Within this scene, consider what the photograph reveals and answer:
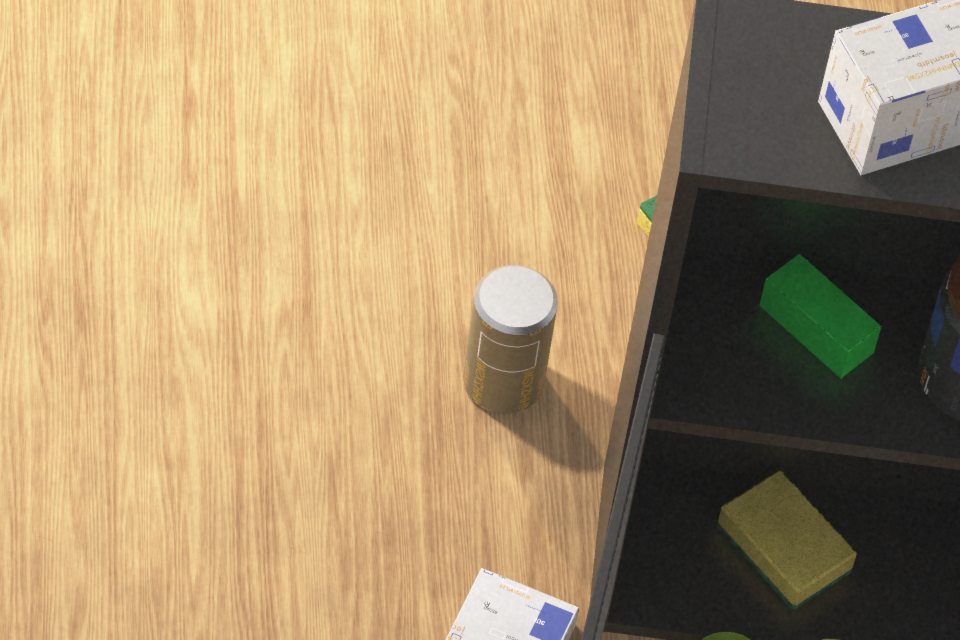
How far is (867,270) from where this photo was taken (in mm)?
2905

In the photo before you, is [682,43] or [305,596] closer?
[305,596]

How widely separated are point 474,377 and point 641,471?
0.501 feet

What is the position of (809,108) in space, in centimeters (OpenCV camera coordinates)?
(21.8, -14.0, 261.6)

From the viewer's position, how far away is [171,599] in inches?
120.46

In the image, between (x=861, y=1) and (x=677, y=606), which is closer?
(x=677, y=606)

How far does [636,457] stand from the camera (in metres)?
2.637

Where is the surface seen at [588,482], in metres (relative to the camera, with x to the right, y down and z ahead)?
(0.086, 0.129, 3.149)

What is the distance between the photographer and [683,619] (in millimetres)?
3069

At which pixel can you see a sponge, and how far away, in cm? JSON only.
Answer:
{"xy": [786, 539], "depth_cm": 308.2}

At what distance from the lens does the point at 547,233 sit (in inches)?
129.27

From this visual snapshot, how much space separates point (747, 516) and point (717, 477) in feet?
0.209

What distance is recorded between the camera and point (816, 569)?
10.069 feet

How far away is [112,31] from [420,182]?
0.301m

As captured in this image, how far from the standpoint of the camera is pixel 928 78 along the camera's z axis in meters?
2.540

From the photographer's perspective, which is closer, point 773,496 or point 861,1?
point 773,496

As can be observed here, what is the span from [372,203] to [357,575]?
0.358 meters

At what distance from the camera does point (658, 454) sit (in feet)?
10.296
